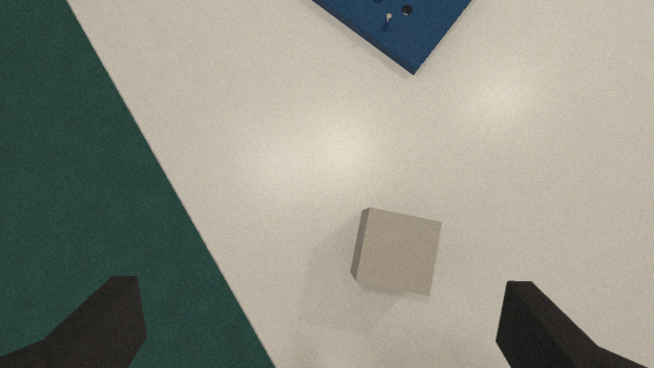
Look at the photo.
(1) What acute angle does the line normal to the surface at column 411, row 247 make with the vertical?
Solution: 0°.
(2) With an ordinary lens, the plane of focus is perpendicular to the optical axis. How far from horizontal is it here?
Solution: 6°.
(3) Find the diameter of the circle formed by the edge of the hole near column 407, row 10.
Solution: 0.011 meters.
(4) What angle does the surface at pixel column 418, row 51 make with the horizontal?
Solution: 0°.
